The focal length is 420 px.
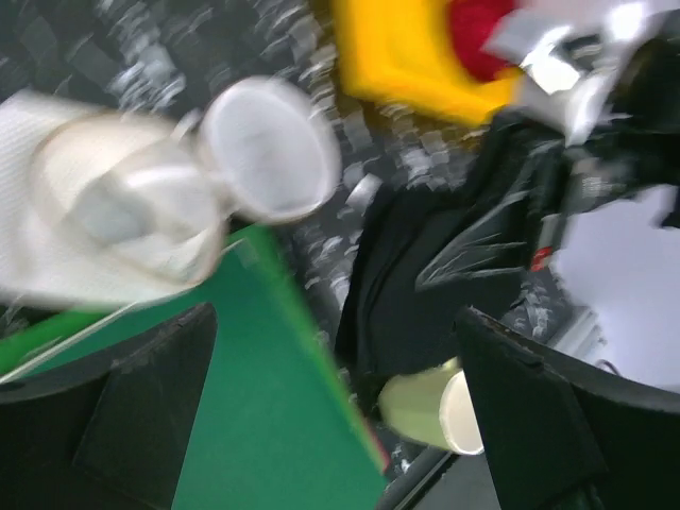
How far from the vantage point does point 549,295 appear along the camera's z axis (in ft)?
2.509

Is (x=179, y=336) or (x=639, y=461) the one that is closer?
(x=639, y=461)

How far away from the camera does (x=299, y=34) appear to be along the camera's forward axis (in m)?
0.536

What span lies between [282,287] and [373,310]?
0.674ft

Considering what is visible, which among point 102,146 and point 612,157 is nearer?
point 612,157

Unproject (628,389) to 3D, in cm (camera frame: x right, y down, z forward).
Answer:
(5.1, 2.3, 7.4)

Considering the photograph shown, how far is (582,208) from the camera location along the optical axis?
0.283 meters

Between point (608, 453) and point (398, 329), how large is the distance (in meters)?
0.200

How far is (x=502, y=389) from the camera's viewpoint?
0.353ft

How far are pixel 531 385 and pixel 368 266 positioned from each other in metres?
0.161

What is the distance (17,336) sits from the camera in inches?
11.05

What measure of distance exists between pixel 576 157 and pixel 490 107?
479 millimetres

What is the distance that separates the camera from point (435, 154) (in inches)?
25.47

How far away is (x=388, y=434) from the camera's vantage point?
0.494 metres

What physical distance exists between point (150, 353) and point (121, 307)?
0.253 metres

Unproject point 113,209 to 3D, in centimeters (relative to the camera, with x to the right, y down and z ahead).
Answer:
(-19.0, -4.1, 34.1)

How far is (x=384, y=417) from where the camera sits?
0.480 m

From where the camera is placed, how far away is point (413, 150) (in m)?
0.621

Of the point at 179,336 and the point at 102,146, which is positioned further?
the point at 102,146

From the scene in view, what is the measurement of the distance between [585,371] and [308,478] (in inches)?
14.53

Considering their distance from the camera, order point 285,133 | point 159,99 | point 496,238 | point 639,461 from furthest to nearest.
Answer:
1. point 285,133
2. point 159,99
3. point 496,238
4. point 639,461

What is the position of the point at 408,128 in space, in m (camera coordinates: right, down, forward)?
(0.101, -0.197, 0.624)

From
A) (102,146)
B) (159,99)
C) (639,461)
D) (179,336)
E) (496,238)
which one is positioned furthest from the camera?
(159,99)
